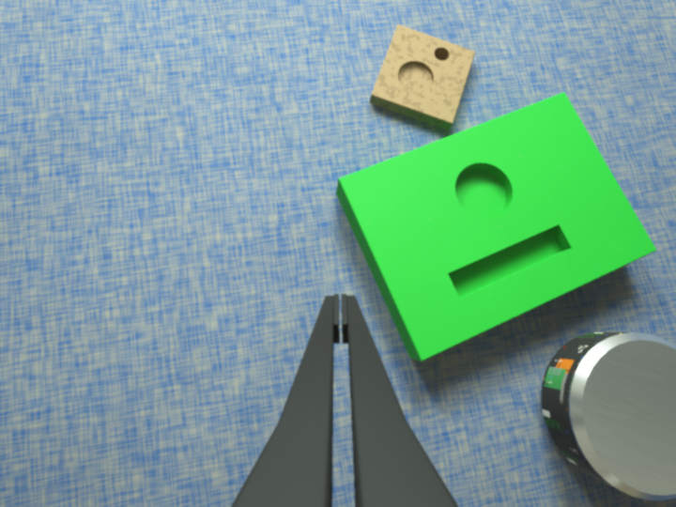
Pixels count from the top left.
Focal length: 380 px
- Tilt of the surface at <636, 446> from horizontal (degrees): 0°
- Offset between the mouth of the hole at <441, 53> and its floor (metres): 0.007 metres
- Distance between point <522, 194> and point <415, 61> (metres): 0.119 metres
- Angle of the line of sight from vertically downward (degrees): 12°
